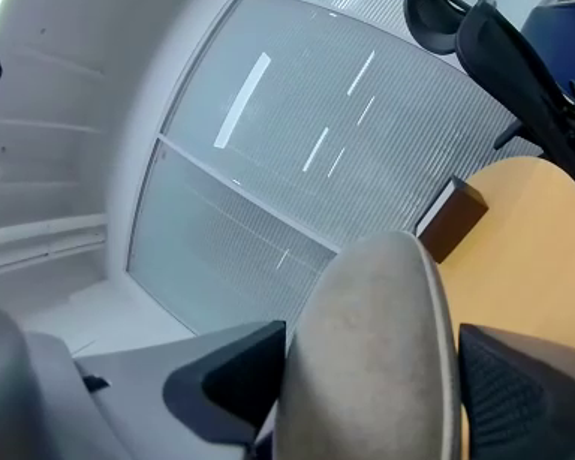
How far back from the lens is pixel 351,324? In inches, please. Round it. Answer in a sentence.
The depth of pixel 351,324 is 3 inches.
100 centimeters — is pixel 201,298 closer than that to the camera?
No.
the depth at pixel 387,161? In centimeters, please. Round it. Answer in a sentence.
Pixel 387,161 is at a depth of 93 centimeters.
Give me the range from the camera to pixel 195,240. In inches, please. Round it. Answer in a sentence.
The z-distance from the camera to pixel 195,240 is 58 inches.
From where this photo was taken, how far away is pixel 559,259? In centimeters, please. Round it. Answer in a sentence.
The estimated depth of pixel 559,259 from the camera is 14 centimeters.
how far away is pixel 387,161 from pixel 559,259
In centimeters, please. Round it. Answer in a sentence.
The distance from pixel 559,259 to pixel 387,161 is 88 centimeters.
